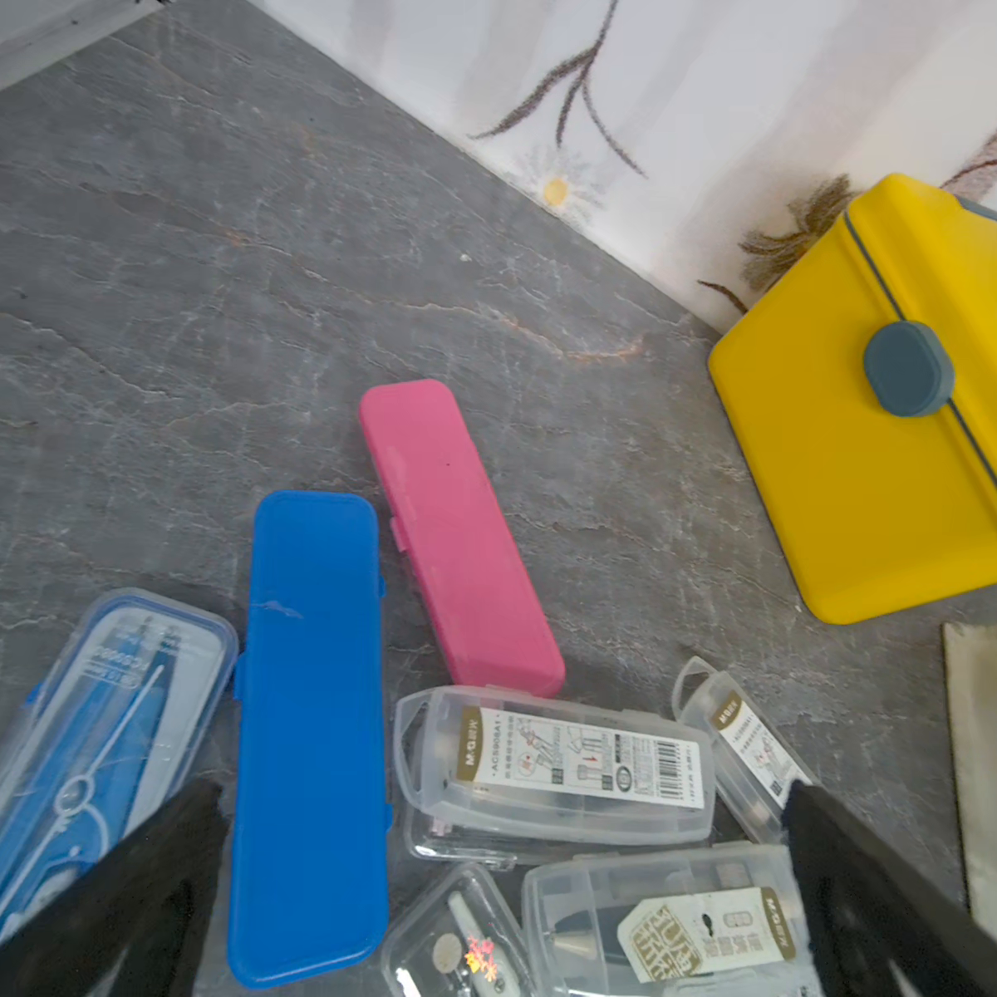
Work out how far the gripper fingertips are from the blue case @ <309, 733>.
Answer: 4.9 in
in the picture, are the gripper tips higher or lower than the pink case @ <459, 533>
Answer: lower
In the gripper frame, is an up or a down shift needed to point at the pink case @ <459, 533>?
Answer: down
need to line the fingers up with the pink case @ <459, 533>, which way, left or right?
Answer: left
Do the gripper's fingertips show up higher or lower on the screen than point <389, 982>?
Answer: higher
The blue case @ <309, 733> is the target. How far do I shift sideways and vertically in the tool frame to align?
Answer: left: 2.7 in, then down: 2.8 in
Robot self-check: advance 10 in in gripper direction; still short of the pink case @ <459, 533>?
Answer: no
